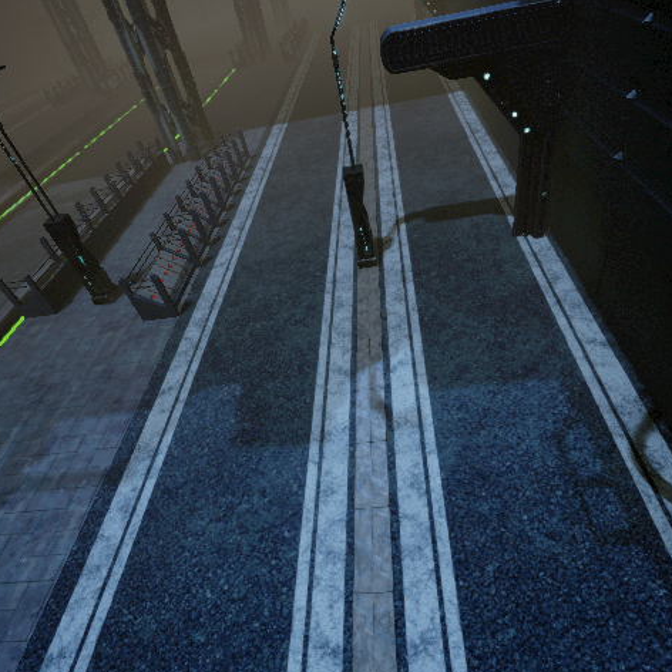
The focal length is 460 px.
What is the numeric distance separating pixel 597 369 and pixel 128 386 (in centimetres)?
972

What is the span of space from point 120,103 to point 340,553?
41.7 metres

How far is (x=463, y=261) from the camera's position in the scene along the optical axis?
11.5 metres

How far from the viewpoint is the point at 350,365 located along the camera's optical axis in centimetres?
954

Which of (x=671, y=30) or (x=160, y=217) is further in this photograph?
(x=160, y=217)

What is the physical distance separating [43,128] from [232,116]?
1576cm

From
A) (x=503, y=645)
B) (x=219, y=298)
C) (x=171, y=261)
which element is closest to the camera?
(x=503, y=645)

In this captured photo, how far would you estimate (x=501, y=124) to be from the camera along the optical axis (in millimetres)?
15772

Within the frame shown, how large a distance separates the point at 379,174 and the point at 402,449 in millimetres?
11823

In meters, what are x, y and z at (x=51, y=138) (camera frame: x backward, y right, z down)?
(-30.46, -17.82, -12.33)

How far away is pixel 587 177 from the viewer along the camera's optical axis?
342 inches

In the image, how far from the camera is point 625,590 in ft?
17.8

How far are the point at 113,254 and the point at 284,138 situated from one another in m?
9.99

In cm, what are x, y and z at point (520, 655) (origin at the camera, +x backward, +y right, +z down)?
(-515, 222, 384)

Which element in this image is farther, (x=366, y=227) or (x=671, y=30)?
(x=366, y=227)

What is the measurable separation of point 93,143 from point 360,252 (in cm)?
2735

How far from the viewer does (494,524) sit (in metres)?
6.38

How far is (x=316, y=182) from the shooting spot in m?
17.1

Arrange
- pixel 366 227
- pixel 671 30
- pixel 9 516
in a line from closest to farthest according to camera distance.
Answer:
pixel 671 30 → pixel 9 516 → pixel 366 227

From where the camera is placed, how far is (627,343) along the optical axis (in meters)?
8.09

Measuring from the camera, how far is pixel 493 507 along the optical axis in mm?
6576

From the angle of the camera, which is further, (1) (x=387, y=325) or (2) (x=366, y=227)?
(2) (x=366, y=227)

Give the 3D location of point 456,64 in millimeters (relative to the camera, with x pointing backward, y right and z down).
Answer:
(-9485, 2473, -5482)
